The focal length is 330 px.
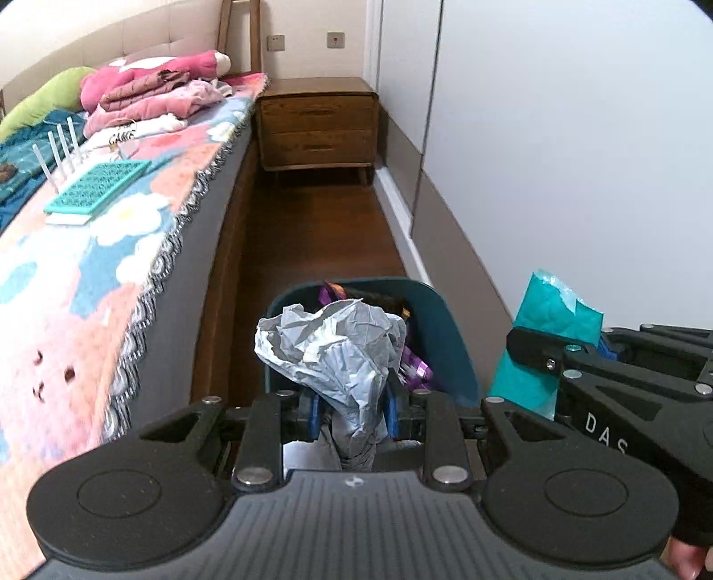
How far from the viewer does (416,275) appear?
3.360 feet

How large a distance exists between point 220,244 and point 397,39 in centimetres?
95.6

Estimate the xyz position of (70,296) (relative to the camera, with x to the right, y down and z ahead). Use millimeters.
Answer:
(-412, -8, 350)

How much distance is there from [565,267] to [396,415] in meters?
0.417

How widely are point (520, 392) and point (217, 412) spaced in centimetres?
14.2

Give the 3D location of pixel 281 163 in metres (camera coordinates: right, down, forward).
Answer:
(-0.323, -0.597, 1.330)

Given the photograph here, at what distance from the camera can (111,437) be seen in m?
0.256

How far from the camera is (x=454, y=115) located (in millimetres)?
655

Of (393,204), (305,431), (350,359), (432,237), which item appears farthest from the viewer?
(393,204)

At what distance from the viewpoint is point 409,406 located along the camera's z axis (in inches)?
4.06

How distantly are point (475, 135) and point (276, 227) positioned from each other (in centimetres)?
86.1

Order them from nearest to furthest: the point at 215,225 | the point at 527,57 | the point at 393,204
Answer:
the point at 527,57 → the point at 215,225 → the point at 393,204

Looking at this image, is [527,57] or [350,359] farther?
[527,57]

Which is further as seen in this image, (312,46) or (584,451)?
(312,46)

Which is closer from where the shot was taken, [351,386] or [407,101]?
[351,386]

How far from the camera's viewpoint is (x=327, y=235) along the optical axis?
1.230m

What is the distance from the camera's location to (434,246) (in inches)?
35.24

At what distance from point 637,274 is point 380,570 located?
1.277ft

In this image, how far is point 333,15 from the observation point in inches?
45.64

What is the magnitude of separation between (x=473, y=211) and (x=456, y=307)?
240 mm

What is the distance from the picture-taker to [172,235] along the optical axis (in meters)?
0.471

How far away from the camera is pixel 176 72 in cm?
77.9

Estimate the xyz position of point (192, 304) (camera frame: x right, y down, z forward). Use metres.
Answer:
(-0.289, 0.006, 0.541)
